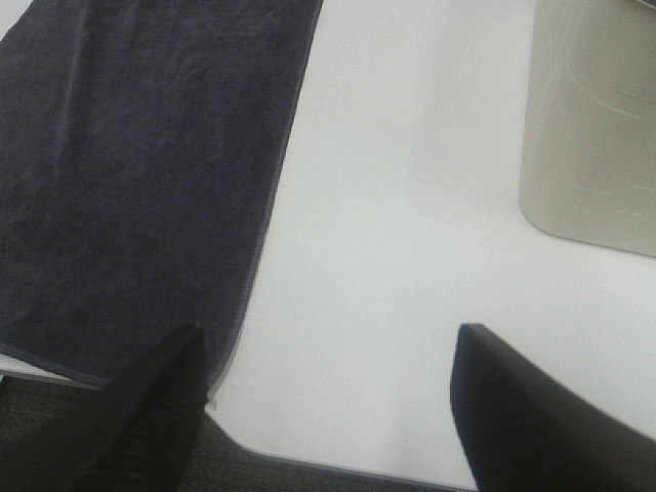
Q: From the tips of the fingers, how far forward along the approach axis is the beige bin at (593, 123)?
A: 196 millimeters along the approach axis.
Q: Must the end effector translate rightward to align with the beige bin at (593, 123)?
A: yep
